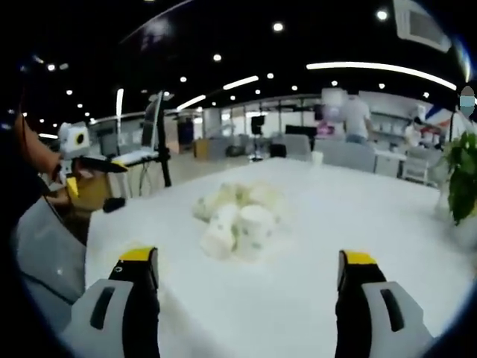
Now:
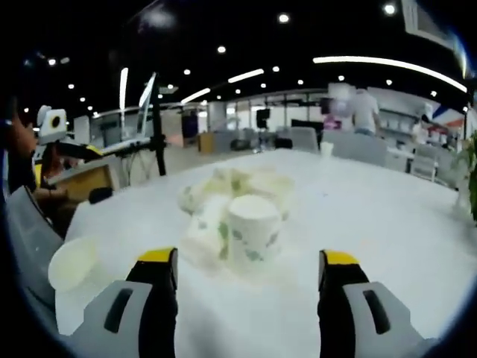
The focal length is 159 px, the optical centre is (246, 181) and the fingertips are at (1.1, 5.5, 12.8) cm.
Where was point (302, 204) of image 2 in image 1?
[293, 210]
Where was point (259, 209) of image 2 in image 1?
[260, 215]
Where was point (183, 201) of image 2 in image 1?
[197, 209]
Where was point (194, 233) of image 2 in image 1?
[214, 232]
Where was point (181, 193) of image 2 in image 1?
[195, 203]
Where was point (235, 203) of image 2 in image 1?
[243, 211]
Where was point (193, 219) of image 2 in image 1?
[212, 224]
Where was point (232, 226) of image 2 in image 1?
[242, 227]
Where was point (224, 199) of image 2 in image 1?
[233, 209]
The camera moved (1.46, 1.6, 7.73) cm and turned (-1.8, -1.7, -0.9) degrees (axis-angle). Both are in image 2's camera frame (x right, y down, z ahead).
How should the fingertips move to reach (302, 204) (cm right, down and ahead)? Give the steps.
In image 1: (293, 210)
Lens distortion: small
With the camera's turn undone = (293, 210) rotated by (1.8, 1.7, 0.9) degrees = (297, 206)
Shift in x = 297 - 302 = -5 px, too small to triangulate
Depth ~ 32.7 cm
Right of the camera ~ 12.1 cm
Down from the camera ~ 5.1 cm
From the fingertips = (right, down, depth) - fingertips = (12.1, 5.1, 32.7) - (1.1, 5.5, 12.8) = (11.0, -0.4, 19.9) cm
Between the fingers? no
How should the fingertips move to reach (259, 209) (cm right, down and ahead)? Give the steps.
In image 1: (260, 215)
Lens distortion: small
With the camera's turn undone = (260, 215) rotated by (1.8, 1.7, 0.9) degrees = (264, 210)
Shift in x = 264 - 259 = 5 px, too small to triangulate
Depth ~ 15.6 cm
Right of the camera = (x - centre x) * depth / focal length = (259 - 246) * 15.6 / 159 = 1.3 cm
Down from the camera = (y - centre y) * depth / focal length = (209 - 181) * 15.6 / 159 = 2.7 cm
From the fingertips = (right, down, depth) - fingertips = (1.3, 2.7, 15.6) - (1.1, 5.5, 12.8) = (0.2, -2.8, 2.8) cm
Between the fingers? no
